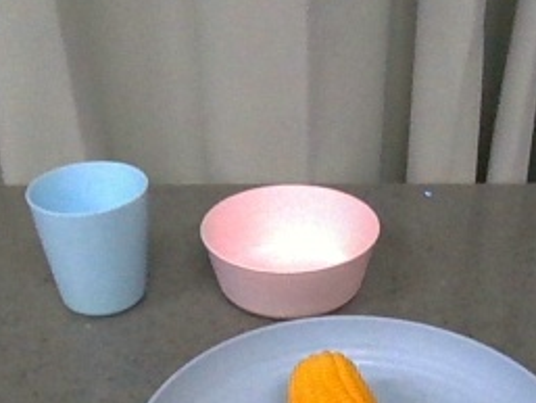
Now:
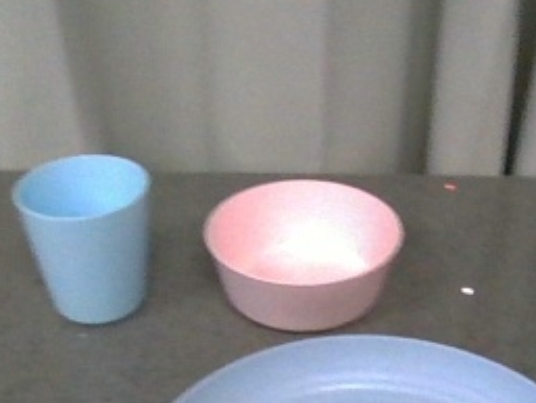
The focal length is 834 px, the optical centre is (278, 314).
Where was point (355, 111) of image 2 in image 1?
[338, 125]
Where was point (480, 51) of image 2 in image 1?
[451, 66]
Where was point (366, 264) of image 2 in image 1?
[347, 255]
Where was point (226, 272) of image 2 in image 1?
[219, 263]
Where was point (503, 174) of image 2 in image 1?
[477, 181]
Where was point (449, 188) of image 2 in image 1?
[427, 195]
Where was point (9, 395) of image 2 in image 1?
[21, 377]
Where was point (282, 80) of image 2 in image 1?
[270, 96]
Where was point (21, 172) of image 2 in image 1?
[29, 180]
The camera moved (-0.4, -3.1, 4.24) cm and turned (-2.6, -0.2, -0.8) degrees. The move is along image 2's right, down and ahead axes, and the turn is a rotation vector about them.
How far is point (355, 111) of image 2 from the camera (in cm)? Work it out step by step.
Match in image 1: (338, 125)
Lens distortion: small
Corrected for the turn = (338, 125) rotated by (2.6, 0.2, 0.8) degrees = (345, 86)
Shift in y = 86 − 111 = -25 px
Pixels from centre = 86 − 314 = -228 px
Depth = (focal length × move down − pixels from centre × move ahead) ÷ shift = (834 × (-3.1) − (-228) × 4.24) ÷ (-25) = (-2585.4 − (-966.72)) ÷ (-25) = -1618.68 ÷ (-25) = 64.7 cm
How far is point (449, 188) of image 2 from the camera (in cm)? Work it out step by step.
Match in image 1: (427, 195)
Lens distortion: small
Corrected for the turn = (427, 195) rotated by (2.6, 0.2, 0.8) degrees = (433, 158)
Shift in y = 158 − 188 = -30 px
Pixels from centre = 158 − 314 = -156 px
Depth = (focal length × move down − pixels from centre × move ahead) ÷ shift = (834 × (-3.1) − (-156) × 4.24) ÷ (-30) = (-2585.4 − (-661.44)) ÷ (-30) = -1923.96 ÷ (-30) = 64.1 cm
